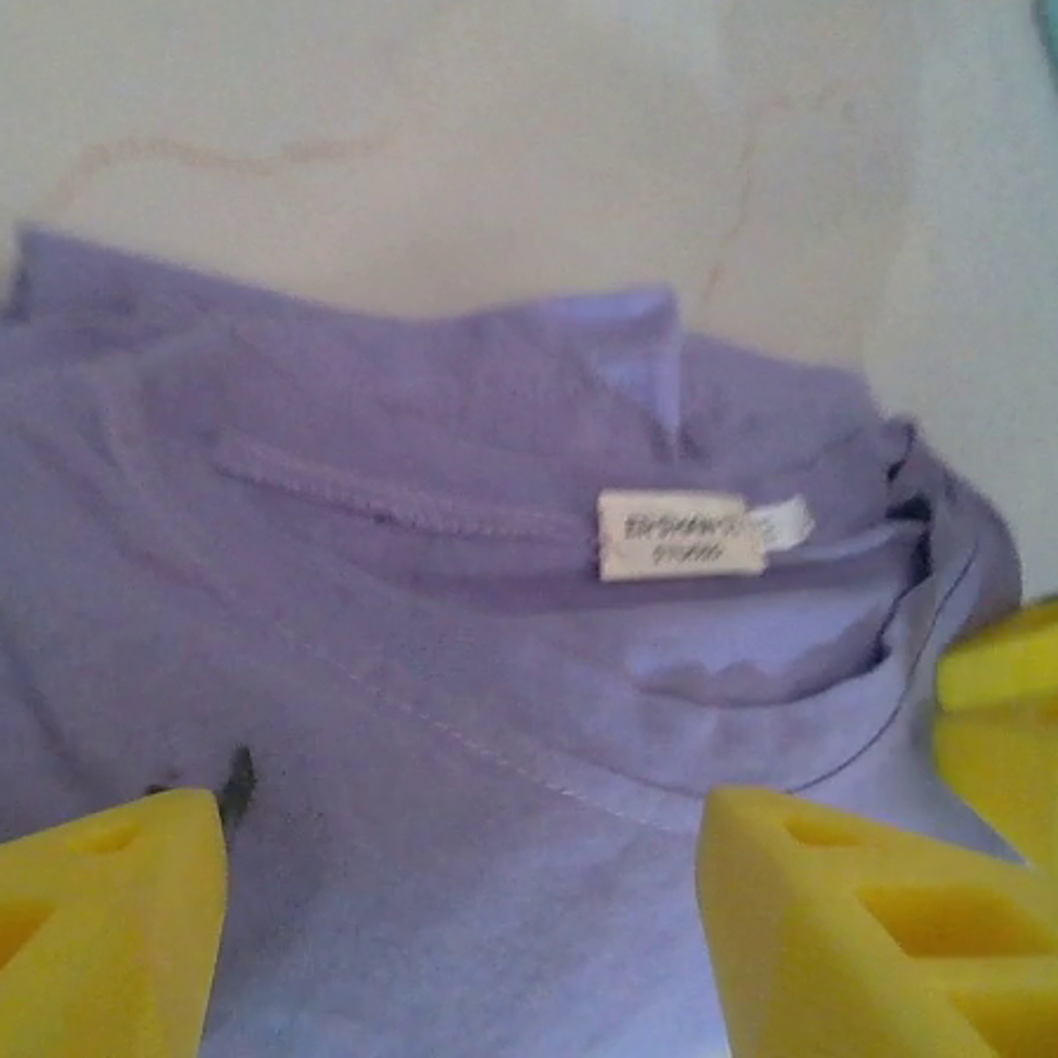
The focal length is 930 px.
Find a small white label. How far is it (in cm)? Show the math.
Pixel: (658, 533)
Edge pixels: (682, 493), (682, 576)
Span in pixels = 576 - 493 = 83 px
Physical span ~ 1.7 cm
Distance from the camera = focal length * physical span / span in pixels = 930 * 1.7 / 83 = 19.0 cm
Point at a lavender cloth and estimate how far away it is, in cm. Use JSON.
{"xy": [291, 529], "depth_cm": 16.2}
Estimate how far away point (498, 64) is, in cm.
26.2
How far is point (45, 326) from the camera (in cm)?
16.5
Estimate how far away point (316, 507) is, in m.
0.166
